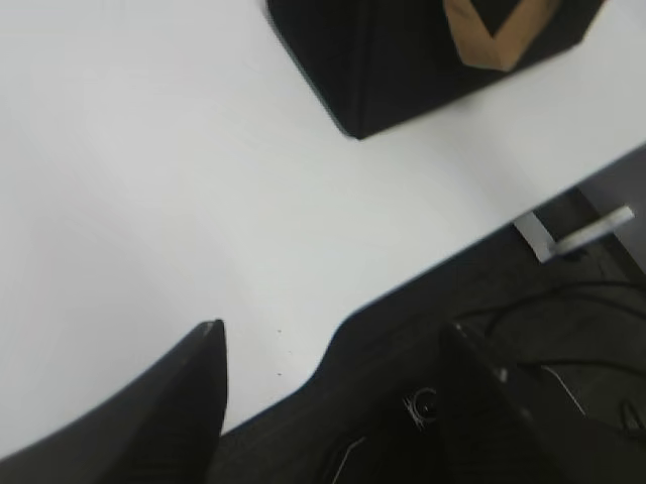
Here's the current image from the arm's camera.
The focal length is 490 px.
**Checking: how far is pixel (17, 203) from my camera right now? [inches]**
14.0 inches.

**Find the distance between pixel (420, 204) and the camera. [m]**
0.390 meters.

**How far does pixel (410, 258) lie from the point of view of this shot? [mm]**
370 millimeters.

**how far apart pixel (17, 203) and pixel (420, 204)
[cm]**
29.6 centimeters.

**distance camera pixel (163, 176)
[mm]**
377 millimeters.

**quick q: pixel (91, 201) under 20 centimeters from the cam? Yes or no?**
No.

